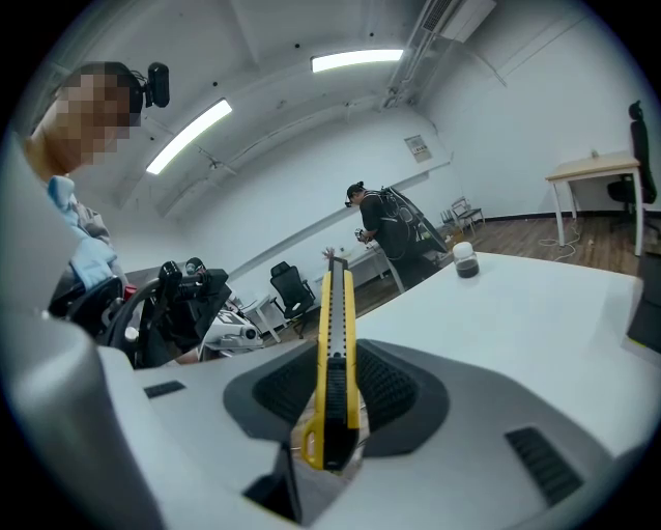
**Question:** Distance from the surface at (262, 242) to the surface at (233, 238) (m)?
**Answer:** about 0.60m

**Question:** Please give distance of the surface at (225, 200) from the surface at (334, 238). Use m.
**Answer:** about 2.19m

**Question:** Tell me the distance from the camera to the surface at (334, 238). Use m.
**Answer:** about 2.73m

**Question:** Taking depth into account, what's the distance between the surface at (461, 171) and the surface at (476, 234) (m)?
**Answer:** about 1.36m

